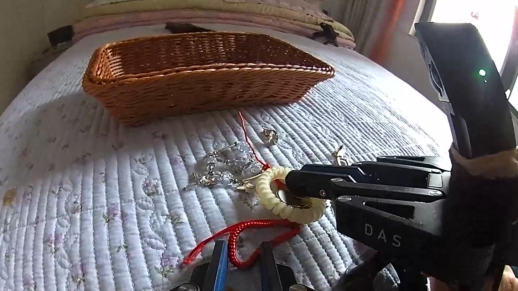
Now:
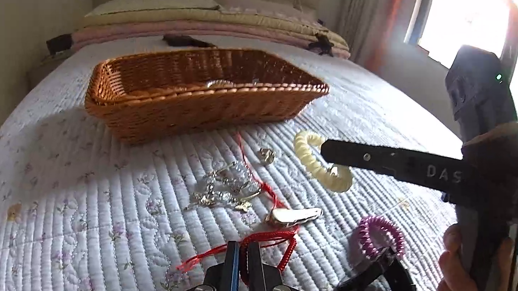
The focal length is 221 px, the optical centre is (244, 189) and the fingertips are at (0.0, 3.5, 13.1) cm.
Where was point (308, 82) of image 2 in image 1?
[313, 65]
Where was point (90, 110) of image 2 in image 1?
[87, 89]
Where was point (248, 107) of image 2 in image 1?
[251, 88]
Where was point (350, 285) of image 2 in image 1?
[358, 273]
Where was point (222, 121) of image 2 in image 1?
[224, 103]
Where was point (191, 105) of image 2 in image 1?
[191, 84]
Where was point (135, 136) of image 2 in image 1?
[134, 116]
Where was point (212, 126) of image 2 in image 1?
[214, 108]
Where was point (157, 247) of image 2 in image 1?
[153, 229]
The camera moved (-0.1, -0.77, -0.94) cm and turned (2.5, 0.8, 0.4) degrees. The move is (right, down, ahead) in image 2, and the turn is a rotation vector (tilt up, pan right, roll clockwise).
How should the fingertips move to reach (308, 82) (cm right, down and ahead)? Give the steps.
In image 1: (313, 65)
Lens distortion: too large to triangulate
Depth by eye ≈ 27.6 cm
Right of the camera ≈ 9.0 cm
Down from the camera ≈ -15.1 cm
From the fingertips = (right, down, depth) - fingertips = (9.0, -15.1, 27.6) - (0.0, 3.5, 13.1) = (9.0, -18.6, 14.5) cm
Is that point where the fingertips would close? no
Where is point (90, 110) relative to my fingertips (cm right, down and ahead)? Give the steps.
In image 1: (87, 89)
Lens distortion: too large to triangulate
Depth by eye ≈ 14.0 cm
Right of the camera ≈ -12.7 cm
Down from the camera ≈ -6.5 cm
From the fingertips = (right, down, depth) - fingertips = (-12.7, -6.5, 14.0) - (0.0, 3.5, 13.1) = (-12.7, -10.0, 0.9) cm
Is that point where the fingertips would close? no
